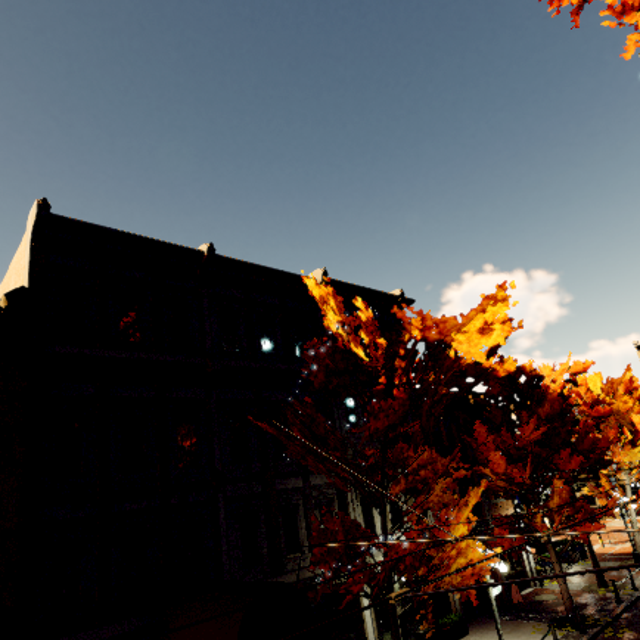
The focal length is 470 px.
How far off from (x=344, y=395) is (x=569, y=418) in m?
10.7

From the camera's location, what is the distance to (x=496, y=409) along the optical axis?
20.4m

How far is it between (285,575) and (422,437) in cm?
627

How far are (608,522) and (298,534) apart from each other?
121 feet

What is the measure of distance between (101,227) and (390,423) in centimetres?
992

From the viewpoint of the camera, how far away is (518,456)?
19679 mm

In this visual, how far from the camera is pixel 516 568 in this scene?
2295 centimetres

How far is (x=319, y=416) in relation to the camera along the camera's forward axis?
43.0 ft

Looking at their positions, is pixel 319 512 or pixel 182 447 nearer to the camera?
pixel 182 447

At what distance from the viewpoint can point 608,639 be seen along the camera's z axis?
1553 centimetres

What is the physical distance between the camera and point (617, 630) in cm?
1618

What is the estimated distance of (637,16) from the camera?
710 centimetres

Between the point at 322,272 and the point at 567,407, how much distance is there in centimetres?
1207

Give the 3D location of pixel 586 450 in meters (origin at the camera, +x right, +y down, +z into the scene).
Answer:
(10.54, 5.21, 18.53)

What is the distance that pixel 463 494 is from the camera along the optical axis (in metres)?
21.9

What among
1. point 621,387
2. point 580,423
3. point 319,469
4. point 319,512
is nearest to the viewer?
point 319,469

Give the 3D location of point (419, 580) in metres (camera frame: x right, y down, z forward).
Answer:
(3.79, 9.95, 17.66)

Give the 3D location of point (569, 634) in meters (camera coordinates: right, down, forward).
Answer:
(8.69, 10.98, 16.05)

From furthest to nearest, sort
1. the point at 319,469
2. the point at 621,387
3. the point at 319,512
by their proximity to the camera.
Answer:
1. the point at 621,387
2. the point at 319,512
3. the point at 319,469

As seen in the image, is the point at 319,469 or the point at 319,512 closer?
the point at 319,469

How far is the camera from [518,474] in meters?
17.7

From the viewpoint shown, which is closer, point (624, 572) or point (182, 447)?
point (182, 447)

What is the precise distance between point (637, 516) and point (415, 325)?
4146cm
